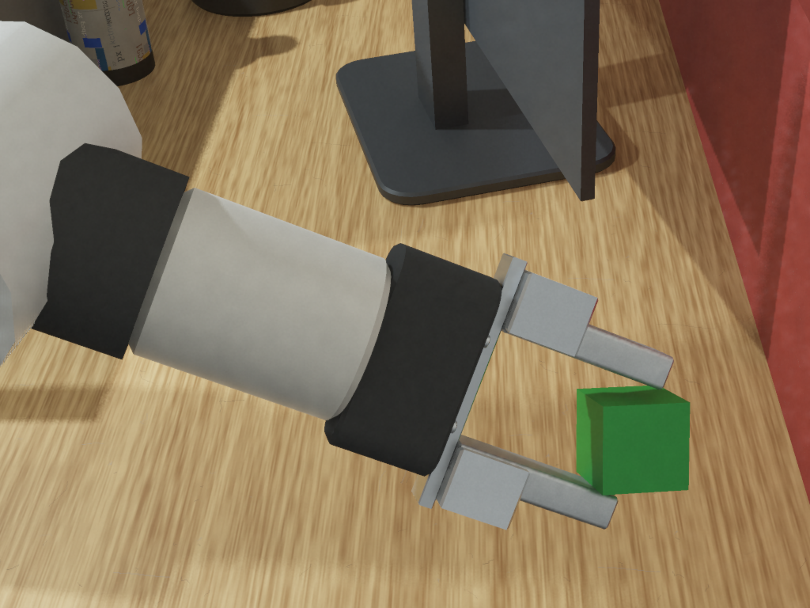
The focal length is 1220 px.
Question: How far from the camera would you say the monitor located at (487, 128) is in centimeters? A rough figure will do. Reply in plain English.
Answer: Its depth is about 89cm.

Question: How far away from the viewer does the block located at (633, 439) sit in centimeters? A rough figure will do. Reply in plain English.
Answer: The depth is 46cm.

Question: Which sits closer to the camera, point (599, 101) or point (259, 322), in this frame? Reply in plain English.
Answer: The nearer one is point (259, 322).

